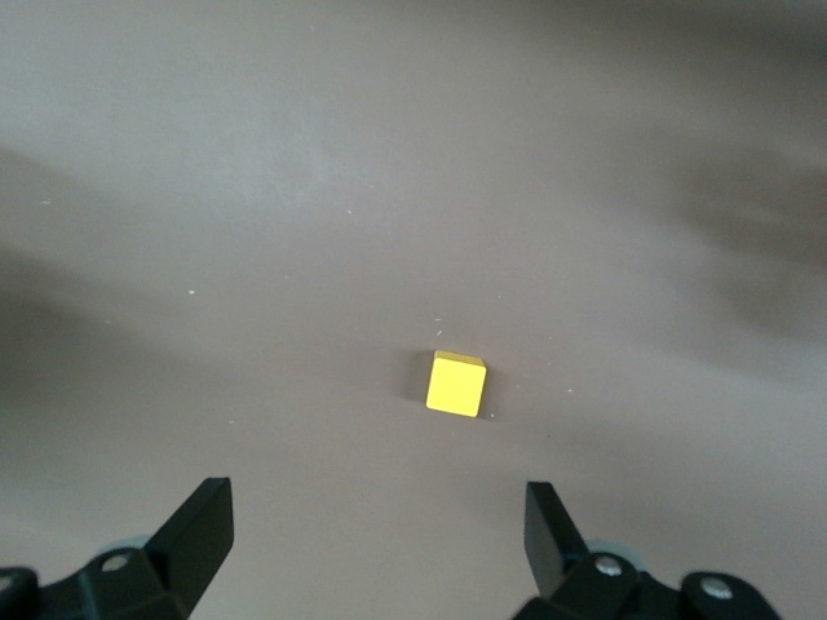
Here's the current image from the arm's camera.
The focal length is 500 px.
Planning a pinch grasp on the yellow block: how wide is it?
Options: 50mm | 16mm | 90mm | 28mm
50mm
